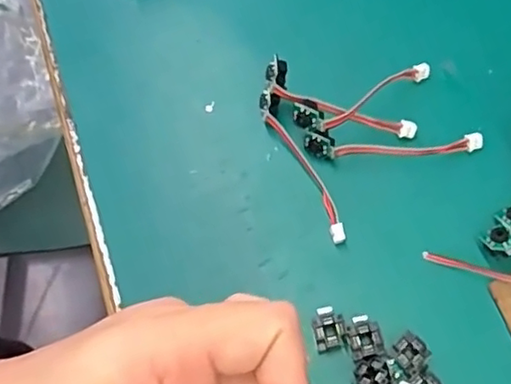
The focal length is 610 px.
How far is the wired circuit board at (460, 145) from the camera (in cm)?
30.0
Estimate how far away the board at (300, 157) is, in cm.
29.6
